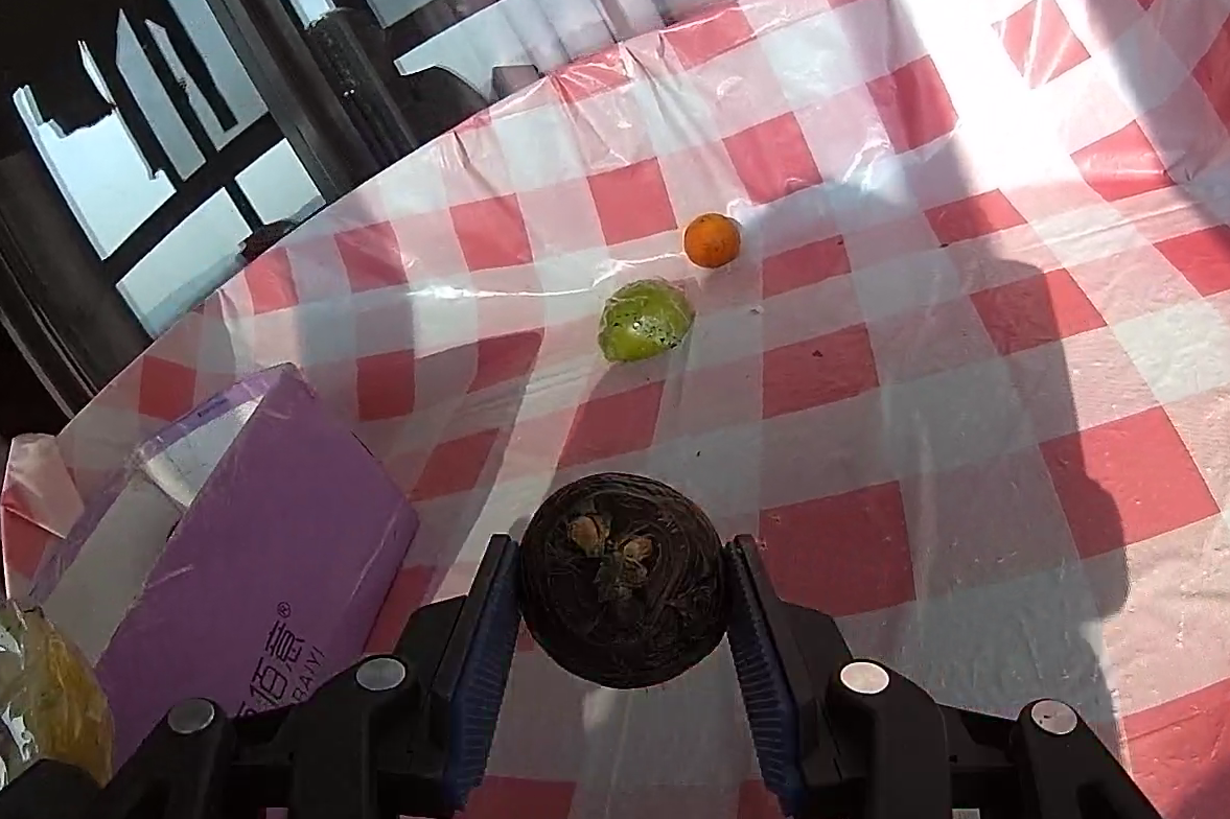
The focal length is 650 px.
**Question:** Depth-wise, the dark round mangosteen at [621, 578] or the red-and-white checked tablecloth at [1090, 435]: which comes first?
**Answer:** the dark round mangosteen

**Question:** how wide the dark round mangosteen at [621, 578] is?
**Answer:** approximately 3.6 cm

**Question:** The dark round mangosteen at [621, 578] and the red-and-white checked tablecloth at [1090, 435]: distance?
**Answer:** approximately 19.3 cm

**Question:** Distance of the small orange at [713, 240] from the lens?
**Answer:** approximately 42.5 cm

